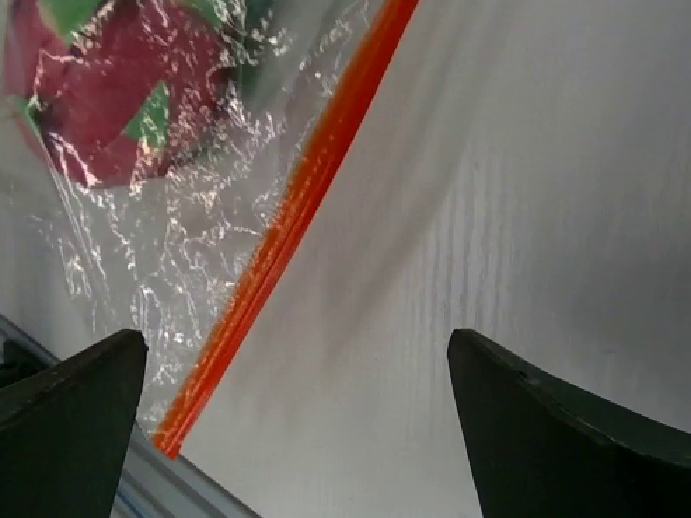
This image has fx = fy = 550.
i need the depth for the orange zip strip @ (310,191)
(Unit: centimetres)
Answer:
17.6 centimetres
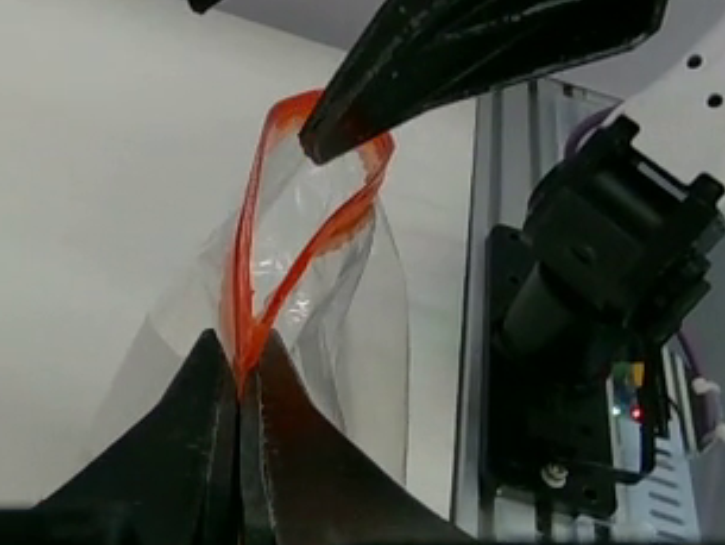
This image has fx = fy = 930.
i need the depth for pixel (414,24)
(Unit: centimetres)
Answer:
18.3 centimetres
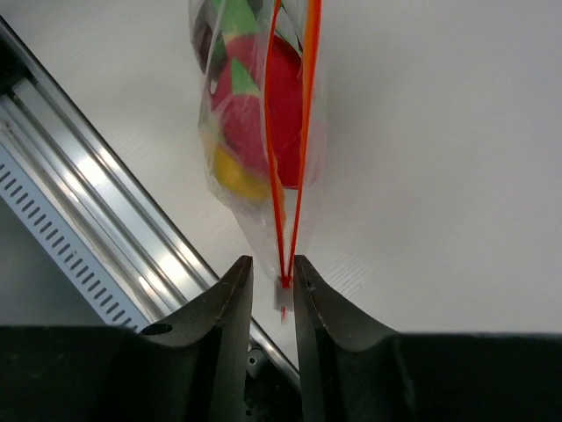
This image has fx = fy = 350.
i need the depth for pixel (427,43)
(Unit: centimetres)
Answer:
38.1 centimetres
